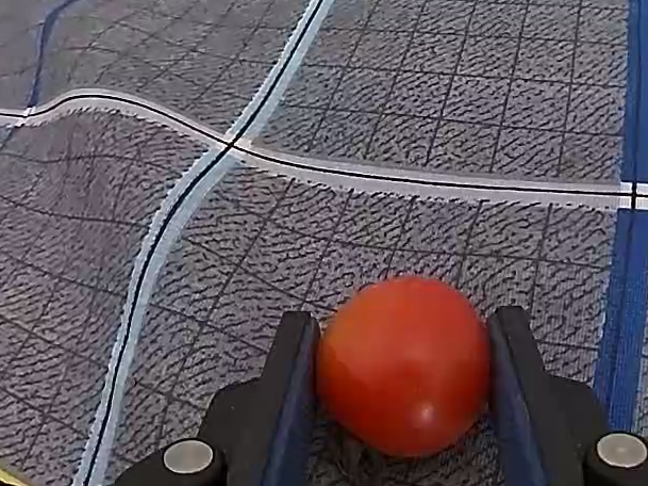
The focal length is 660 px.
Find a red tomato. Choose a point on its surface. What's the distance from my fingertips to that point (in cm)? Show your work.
Where the fingertips would meet: pixel (405, 344), depth ≈ 12.9 cm
Red tomato: pixel (401, 360), depth ≈ 10.3 cm
Forward = object depth − fingertip depth = 10.3 − 12.9 = -2.6 cm
Right of the fingertips ≈ -0.1 cm
Down from the fingertips ≈ -0.5 cm
Total distance = √(forward² + right² + down²) = √((-2.6)² + (-0.1)² + (-0.5)²) = 2.6 cm
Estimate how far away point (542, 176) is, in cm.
15.4
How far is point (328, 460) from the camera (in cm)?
11.3
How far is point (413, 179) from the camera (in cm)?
16.0
